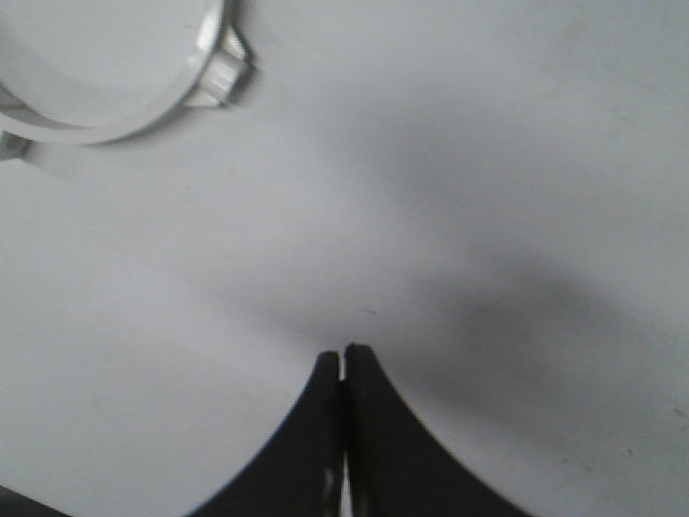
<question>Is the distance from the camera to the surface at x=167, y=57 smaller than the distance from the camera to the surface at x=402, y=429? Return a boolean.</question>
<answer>False</answer>
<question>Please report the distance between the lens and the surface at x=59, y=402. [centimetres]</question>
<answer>Approximately 25.1 cm</answer>
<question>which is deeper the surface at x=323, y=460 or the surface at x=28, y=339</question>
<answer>The surface at x=28, y=339</answer>
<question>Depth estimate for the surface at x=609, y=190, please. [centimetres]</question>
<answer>Approximately 22.1 cm</answer>
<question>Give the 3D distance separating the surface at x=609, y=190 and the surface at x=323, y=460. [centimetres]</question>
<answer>Approximately 19.4 cm</answer>
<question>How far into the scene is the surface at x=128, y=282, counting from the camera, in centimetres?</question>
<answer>Approximately 23.6 cm</answer>
